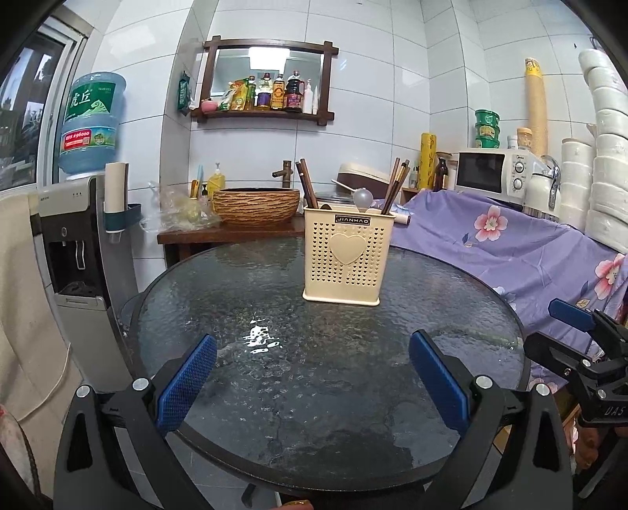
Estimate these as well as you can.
Q1. Can you measure the woven basin seen at (255, 204) to the cream perforated utensil holder seen at (346, 257)? Answer in a sentence.
A1. It's about 23.7 in.

Q2. Guess how far point (389, 270) is from the lens. Tell me briefly.
A2. 22.7 in, roughly.

Q3. Where along the depth axis is the woven basin seen at (255, 204), counting from the camera? Tell me briefly.
A3. 34.4 in or so.

Q4. If I'm looking through this camera, how far away is point (344, 415)? Tell me briefly.
A4. Around 7.7 in.

Q5. In this image, which is closer: the purple floral cloth seen at (510, 243) or the microwave seen at (491, 171)? Answer in a sentence.
A5. The purple floral cloth is the nearer one.

Q6. What distance is the cream perforated utensil holder seen at (346, 257) from the camera at? Answer in a sentence.
A6. The depth is 14.9 in.

Q7. depth from camera for the metal spoon seen at (363, 197)
Answer in a sentence.
A7. The metal spoon seen at (363, 197) sits about 16.1 in away.

